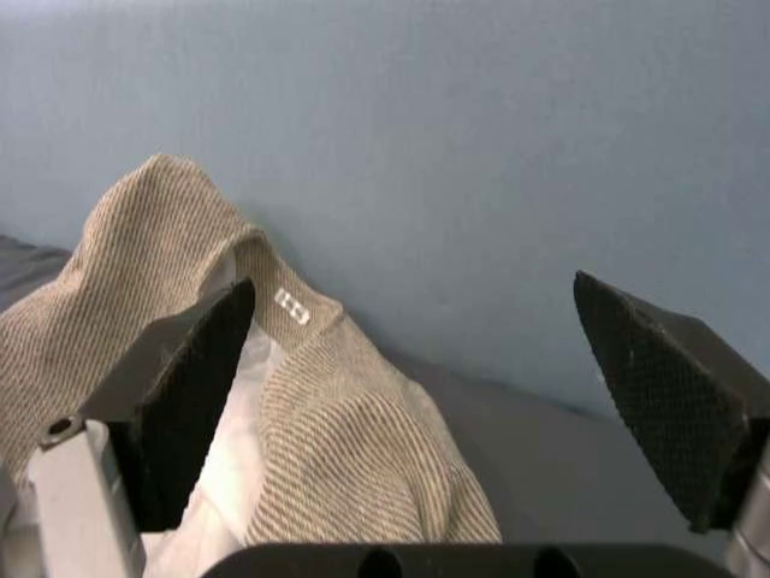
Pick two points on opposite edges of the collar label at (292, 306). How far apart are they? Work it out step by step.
Real size ≈ 5.4 cm
Opposite edges: (277, 292), (308, 322)
Size in the image = √((308 − 277)² + (322 − 292)²) = 43 px
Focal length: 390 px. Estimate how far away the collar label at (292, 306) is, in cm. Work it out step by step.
Distance = focal length × real size / size in the image = 390 × 5.4 / 43 = 49.0 cm
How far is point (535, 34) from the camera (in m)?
0.350
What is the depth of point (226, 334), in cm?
10.8
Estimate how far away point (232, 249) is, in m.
0.454
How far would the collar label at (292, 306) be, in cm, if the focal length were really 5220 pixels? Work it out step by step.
Distance = focal length × real size / size in the image = 5220 × 5.4 / 43 = 655.5 cm
